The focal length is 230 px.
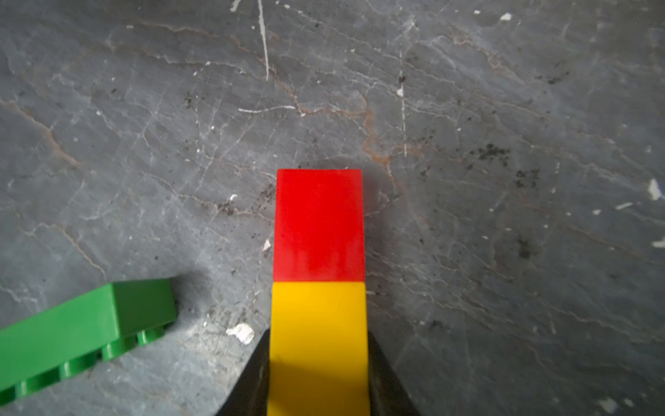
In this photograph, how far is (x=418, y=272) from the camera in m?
0.11

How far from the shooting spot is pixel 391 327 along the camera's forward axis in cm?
10.4

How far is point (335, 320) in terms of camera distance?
0.08 meters

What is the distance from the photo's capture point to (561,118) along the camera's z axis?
0.394 ft

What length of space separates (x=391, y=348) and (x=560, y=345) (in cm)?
7.1

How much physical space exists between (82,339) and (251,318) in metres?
0.06

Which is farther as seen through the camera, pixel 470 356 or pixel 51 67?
pixel 51 67

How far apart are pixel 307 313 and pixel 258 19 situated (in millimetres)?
160

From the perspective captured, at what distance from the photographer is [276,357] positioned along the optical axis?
7.6cm

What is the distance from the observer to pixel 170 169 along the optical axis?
0.412 feet

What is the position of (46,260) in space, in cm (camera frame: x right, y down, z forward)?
(-14.0, 2.5, 11.9)

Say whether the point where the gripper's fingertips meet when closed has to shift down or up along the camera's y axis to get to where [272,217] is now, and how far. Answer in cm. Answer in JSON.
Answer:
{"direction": "up", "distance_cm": 4.7}

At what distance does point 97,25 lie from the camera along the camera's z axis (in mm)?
150

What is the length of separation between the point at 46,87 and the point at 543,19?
29.6cm

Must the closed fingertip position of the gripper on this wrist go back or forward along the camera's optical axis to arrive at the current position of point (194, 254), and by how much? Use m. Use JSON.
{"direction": "forward", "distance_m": 0.020}

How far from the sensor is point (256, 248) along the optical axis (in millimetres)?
114

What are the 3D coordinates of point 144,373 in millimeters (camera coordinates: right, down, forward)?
(-79, 69, 105)

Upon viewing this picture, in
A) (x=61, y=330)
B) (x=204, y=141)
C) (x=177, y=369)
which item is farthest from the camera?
(x=204, y=141)

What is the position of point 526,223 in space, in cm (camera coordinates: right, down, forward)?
(9.8, 0.7, 11.0)

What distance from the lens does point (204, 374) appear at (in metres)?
0.10

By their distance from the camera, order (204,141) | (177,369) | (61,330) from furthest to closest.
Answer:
(204,141) → (177,369) → (61,330)

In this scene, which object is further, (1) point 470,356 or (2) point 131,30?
(2) point 131,30

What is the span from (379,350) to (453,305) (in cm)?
4.7

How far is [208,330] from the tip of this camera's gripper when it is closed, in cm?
5.4

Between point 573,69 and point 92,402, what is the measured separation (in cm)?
28.2

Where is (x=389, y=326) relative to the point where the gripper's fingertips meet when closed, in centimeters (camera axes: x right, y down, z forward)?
(3.0, -0.2, 0.9)

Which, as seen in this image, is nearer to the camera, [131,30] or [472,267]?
[472,267]
